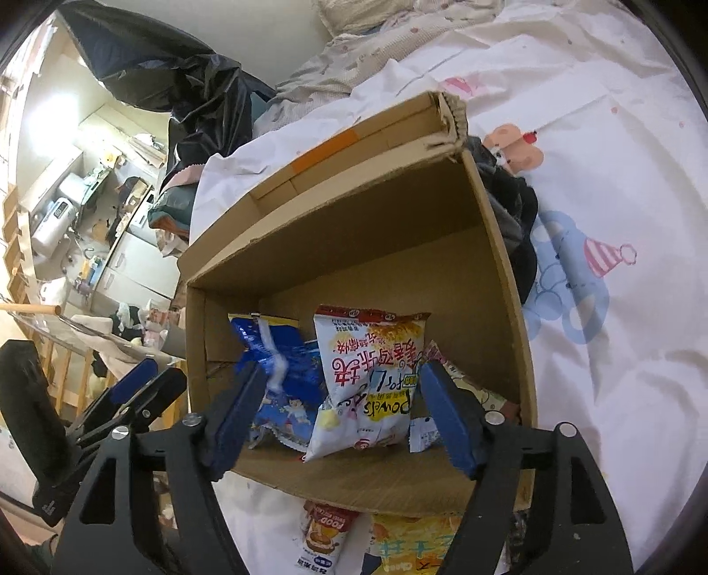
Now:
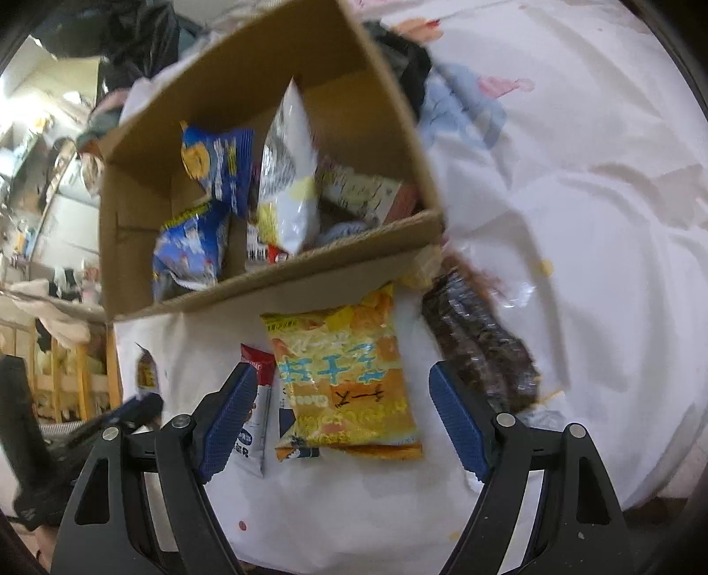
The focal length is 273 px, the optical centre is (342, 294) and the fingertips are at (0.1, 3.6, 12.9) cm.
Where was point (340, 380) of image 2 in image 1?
[424, 555]
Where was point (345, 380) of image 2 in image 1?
[428, 555]
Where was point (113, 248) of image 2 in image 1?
[204, 384]
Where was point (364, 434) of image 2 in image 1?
out of view
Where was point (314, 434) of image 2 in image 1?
out of view
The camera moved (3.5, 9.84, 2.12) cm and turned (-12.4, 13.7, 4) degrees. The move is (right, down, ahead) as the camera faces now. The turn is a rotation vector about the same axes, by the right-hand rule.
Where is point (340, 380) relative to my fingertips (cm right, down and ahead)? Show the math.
In image 1: (424, 555)
Lens distortion: too large to triangulate
Depth by eye ≈ 13.5 cm
Right of the camera = (x - centre x) · depth / focal length = (340 - 342) · 13.5 / 273 = -0.1 cm
Down from the camera = (y - centre y) · depth / focal length = (380 - 294) · 13.5 / 273 = 4.3 cm
From the fingertips = (right, down, depth) - fingertips = (-0.1, 4.3, 13.5) - (0.1, 3.6, 12.9) = (-0.2, 0.7, 0.6) cm
Is that point where the fingertips would close? yes
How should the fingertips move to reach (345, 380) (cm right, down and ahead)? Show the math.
In image 1: (428, 555)
Lens distortion: too large to triangulate
Depth by eye ≈ 13.5 cm
Right of the camera ≈ 0.1 cm
Down from the camera ≈ 4.4 cm
From the fingertips = (right, down, depth) - fingertips = (0.1, 4.4, 13.5) - (0.1, 3.6, 12.9) = (0.0, 0.8, 0.6) cm
Is that point where the fingertips would close? yes
